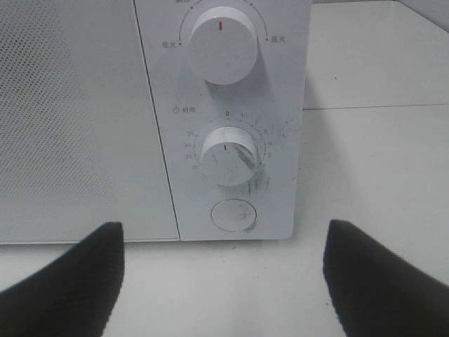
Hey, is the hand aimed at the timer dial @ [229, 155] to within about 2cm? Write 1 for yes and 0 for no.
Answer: 1
